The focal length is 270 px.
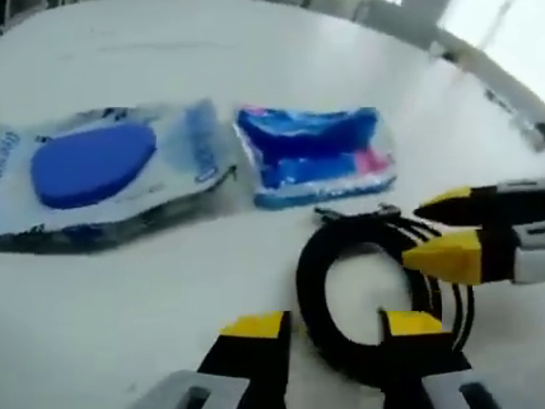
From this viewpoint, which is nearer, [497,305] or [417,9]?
[497,305]

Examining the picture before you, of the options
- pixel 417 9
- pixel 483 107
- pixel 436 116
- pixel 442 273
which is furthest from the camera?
pixel 417 9

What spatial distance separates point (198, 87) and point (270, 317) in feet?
0.832

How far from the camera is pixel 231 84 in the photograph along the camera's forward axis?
0.936 feet

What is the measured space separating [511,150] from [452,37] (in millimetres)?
2141

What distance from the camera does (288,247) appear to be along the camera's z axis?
0.546 ft

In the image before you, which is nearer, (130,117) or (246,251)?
(246,251)

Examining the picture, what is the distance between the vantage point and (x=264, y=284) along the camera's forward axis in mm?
147

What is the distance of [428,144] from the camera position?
0.306m

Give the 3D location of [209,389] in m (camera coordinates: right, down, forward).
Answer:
(-0.019, 0.048, 0.058)

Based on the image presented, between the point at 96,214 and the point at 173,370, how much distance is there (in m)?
0.095

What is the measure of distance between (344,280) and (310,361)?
2.20 inches

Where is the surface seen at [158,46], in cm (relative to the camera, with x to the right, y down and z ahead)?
(-18.2, -22.7, 32.8)

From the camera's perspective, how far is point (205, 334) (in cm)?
12.3

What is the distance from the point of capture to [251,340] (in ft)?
0.274

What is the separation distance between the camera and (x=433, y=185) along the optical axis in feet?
0.808

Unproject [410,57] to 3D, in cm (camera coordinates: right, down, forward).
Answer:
(44.2, -49.6, 72.2)

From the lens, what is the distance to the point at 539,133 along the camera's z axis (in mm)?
627

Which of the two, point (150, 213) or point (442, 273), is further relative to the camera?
point (150, 213)

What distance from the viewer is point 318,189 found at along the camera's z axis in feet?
0.651

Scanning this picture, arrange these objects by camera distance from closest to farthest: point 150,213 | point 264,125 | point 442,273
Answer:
point 442,273, point 150,213, point 264,125

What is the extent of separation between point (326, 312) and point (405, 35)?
3.035 meters

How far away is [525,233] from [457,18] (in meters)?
2.697
